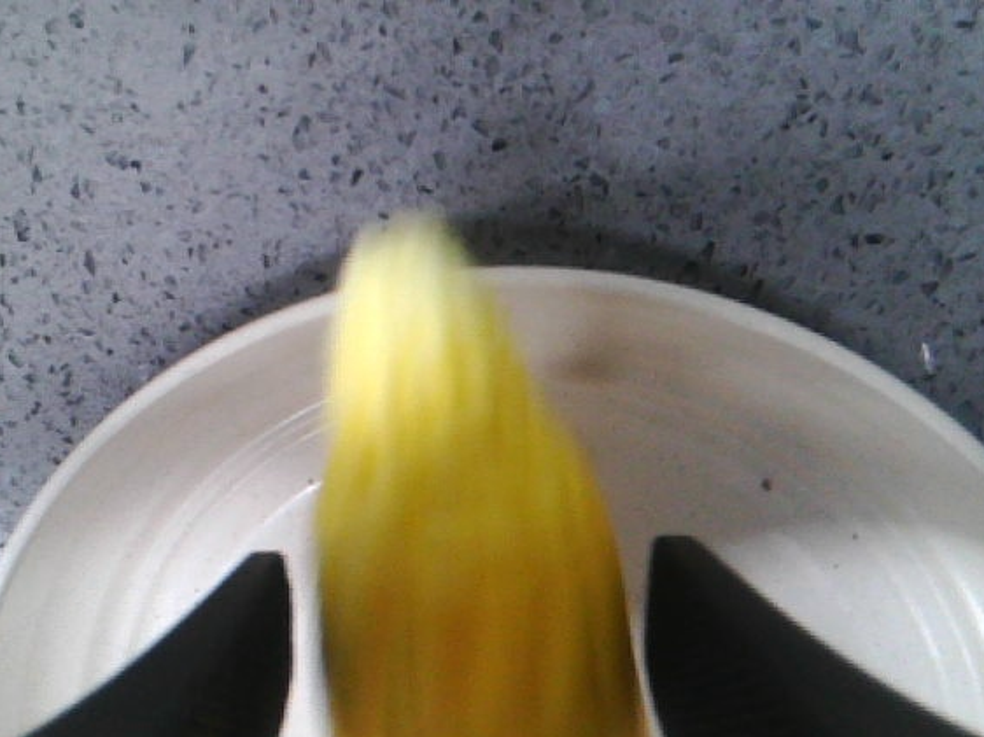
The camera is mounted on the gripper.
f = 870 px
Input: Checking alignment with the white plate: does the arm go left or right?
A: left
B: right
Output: B
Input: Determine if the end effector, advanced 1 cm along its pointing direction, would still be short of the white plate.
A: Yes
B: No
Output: A
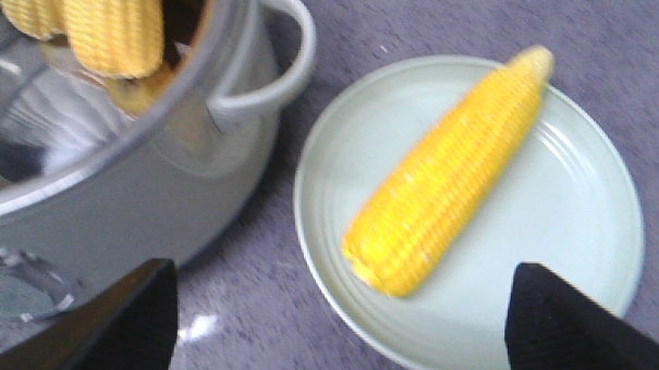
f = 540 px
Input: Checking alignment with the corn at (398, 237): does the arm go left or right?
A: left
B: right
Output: B
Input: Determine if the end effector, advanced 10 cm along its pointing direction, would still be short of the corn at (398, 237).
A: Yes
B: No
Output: A
